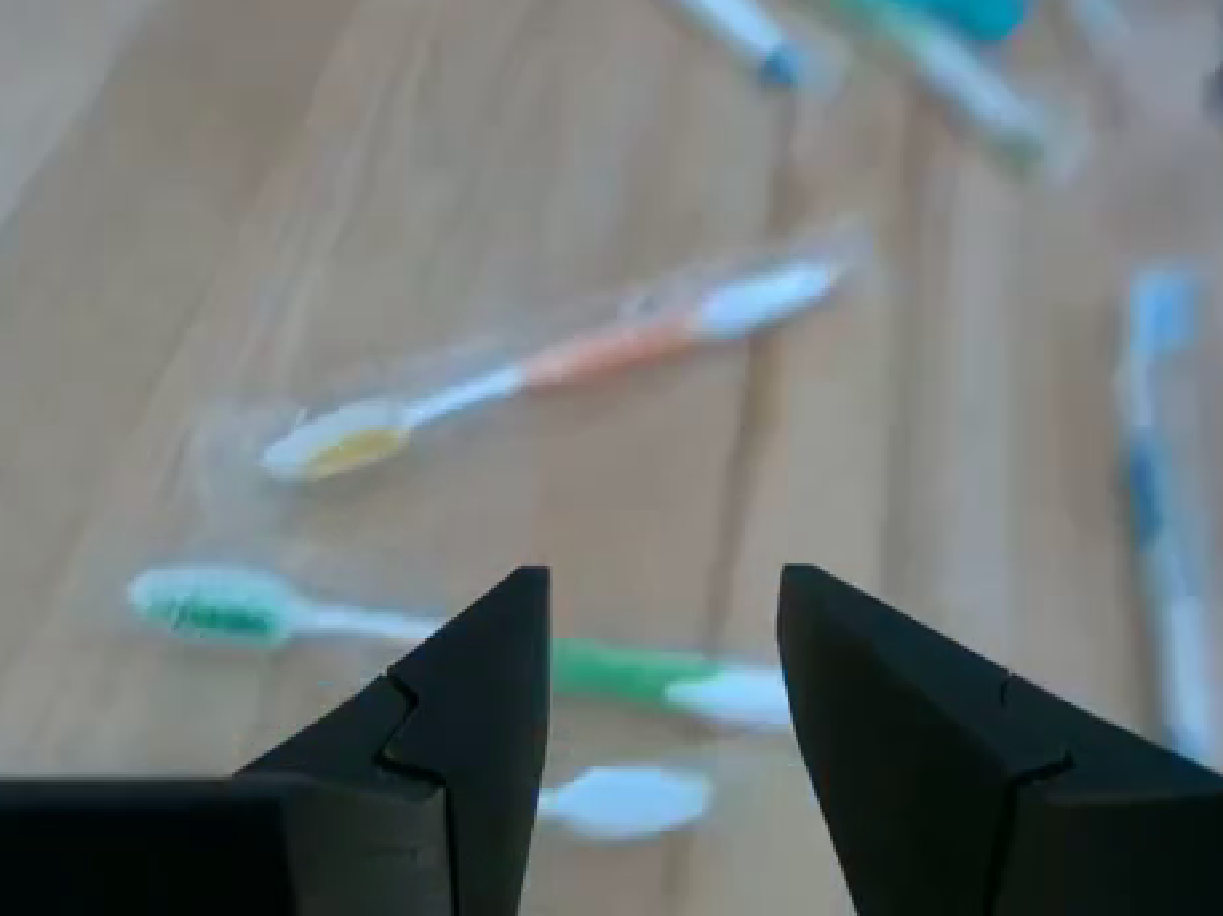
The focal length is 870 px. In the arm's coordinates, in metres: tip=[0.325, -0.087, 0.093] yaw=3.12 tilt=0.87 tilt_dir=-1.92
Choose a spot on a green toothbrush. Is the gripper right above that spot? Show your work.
Green toothbrush: at (623, 674)
Going straight down, the gripper lands at: (479, 713)
Offset right in the image ≈ 0.033 m
Offset up in the image ≈ 0.010 m
Image right, in the arm's axes = (cos(yaw), sin(yaw)) = (cos(3.12), sin(3.12)) = (-1.000, 0.022)
Image up, in the arm's axes = (-sin(yaw), cos(yaw)) = (-0.022, -1.000)
Move = offset right * image right + offset up * image up = 0.033 * (-1.000, 0.022) + 0.010 * (-0.022, -1.000) = (-0.033, -0.009) m
Goal = tip + move = (0.325, -0.087) + (-0.033, -0.009) = (0.292, -0.096) m
Length of the move = sqrt((-0.033)^2 + (-0.009)^2) = 0.034 m
Lined up (within 0.02 m)? 0.034 >= 0.02, so no
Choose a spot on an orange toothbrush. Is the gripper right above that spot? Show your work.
Orange toothbrush: at (551, 367)
Going straight down, the gripper lands at: (479, 713)
Offset right in the image ≈ 0.013 m
Offset up in the image ≈ 0.085 m
Image right, in the arm's axes = (cos(yaw), sin(yaw)) = (cos(3.12), sin(3.12)) = (-1.000, 0.022)
Image up, in the arm's axes = (-sin(yaw), cos(yaw)) = (-0.022, -1.000)
Move = offset right * image right + offset up * image up = 0.013 * (-1.000, 0.022) + 0.085 * (-0.022, -1.000) = (-0.015, -0.085) m
Goal = tip + move = (0.325, -0.087) + (-0.015, -0.085) = (0.310, -0.172) m
Length of the move = sqrt((-0.015)^2 + (-0.085)^2) = 0.086 m
Lined up (within 0.02 m)? 0.086 >= 0.02, so no
